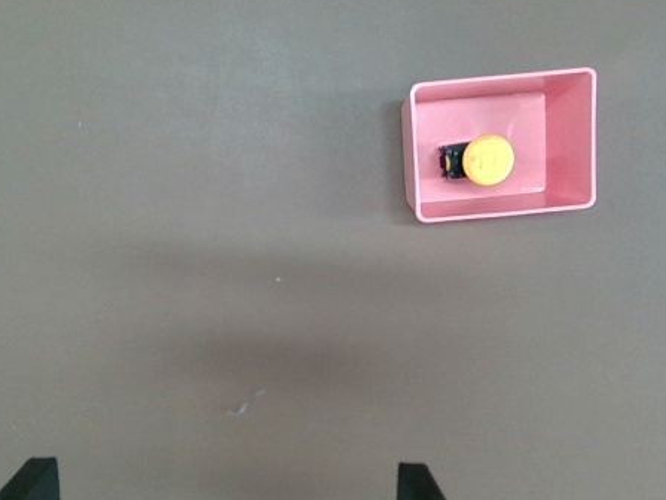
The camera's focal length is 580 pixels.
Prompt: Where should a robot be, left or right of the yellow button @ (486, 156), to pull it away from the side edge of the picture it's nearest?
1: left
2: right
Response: 1

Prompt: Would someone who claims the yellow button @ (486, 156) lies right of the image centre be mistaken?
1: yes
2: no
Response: 2

